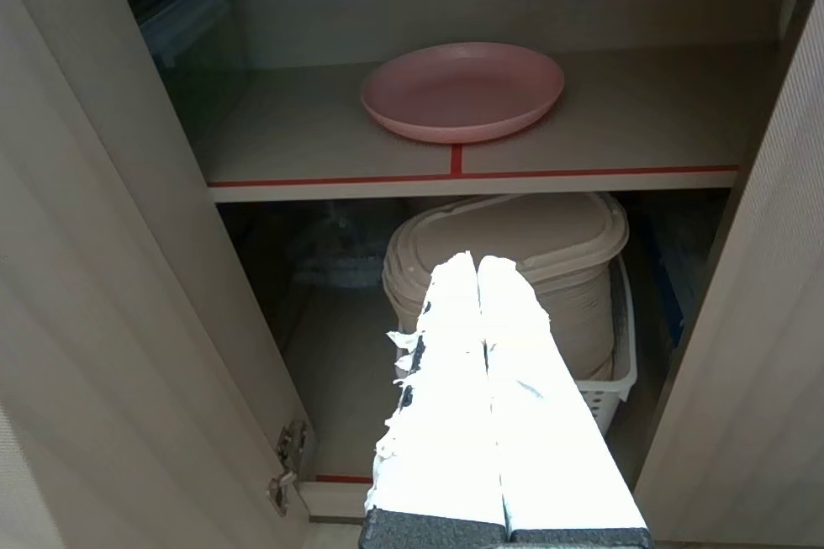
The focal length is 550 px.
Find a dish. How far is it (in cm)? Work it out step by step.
Location: (463, 91)
Endpoints: (361, 93), (562, 93)
Span in the image = 562 - 361 = 201 px
True span ≈ 19.5 cm
Distance = focal length × true span / span in the image = 550 × 19.5 / 201 = 53.4 cm
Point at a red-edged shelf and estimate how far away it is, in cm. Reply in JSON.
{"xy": [472, 177], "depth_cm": 46.5}
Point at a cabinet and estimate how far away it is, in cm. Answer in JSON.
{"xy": [60, 253], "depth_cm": 31.8}
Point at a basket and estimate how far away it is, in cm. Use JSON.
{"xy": [606, 395], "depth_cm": 57.6}
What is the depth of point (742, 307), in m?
0.380
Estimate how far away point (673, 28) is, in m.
0.612
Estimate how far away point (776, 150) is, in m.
0.294
